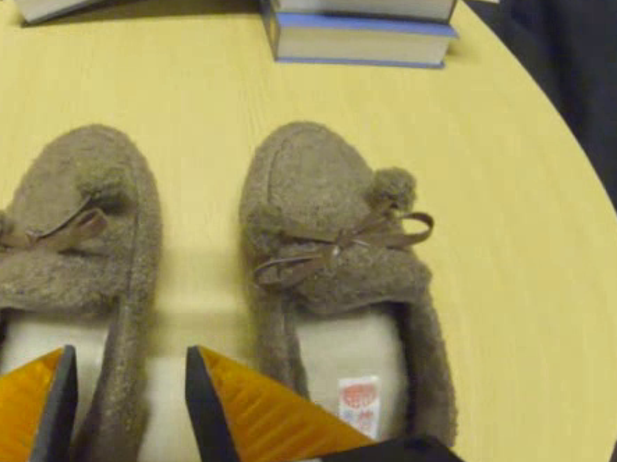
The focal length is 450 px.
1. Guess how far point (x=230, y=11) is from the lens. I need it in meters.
0.375 meters
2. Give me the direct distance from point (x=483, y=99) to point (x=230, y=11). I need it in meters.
0.259 meters
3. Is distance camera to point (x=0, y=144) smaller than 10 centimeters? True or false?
False
